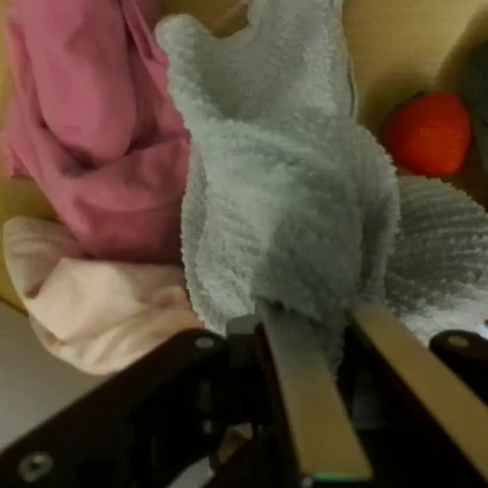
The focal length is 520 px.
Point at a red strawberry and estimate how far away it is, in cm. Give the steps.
Location: (429, 134)
Edge pixels: (380, 134), (471, 134)
Size in the image = 471 − 380 = 91 px
Real size ≈ 4.9 cm
Distance from the camera = focal length × real size / size in the image = 520 × 4.9 / 91 = 28.0 cm
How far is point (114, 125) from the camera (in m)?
0.275
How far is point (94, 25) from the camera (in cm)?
25.9
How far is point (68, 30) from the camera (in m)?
0.253
